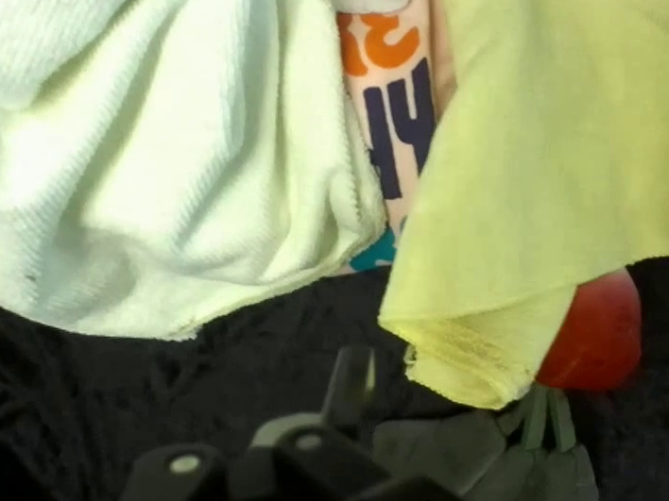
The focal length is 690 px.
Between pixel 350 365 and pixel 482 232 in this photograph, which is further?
pixel 482 232

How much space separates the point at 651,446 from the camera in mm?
364

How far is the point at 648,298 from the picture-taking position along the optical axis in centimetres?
34.8

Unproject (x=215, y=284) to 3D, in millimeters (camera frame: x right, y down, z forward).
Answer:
(-56, 17, 342)

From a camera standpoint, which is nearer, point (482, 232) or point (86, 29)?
point (86, 29)

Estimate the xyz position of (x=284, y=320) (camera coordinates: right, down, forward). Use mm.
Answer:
(-27, 39, 395)

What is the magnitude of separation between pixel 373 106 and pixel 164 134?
8.2cm

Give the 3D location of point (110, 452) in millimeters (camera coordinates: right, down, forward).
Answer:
(-135, 124, 441)

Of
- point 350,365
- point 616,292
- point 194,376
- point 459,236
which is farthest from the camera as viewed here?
point 194,376

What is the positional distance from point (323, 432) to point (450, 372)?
0.544 feet

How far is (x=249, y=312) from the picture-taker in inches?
15.63

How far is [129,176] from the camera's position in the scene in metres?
0.260

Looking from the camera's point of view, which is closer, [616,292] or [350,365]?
[350,365]

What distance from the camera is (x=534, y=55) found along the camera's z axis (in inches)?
10.68

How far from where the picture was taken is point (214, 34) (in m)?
0.241

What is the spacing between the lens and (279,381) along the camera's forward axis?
1.330ft

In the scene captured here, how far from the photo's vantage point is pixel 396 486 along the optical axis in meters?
0.094

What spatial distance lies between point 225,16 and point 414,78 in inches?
3.08

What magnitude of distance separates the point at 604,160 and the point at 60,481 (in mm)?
376

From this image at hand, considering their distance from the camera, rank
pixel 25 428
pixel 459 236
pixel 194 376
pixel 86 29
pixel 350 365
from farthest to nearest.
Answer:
1. pixel 25 428
2. pixel 194 376
3. pixel 459 236
4. pixel 86 29
5. pixel 350 365

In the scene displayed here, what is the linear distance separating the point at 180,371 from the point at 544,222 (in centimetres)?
24.1

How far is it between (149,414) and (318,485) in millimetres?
349

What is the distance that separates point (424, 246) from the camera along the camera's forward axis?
257 mm
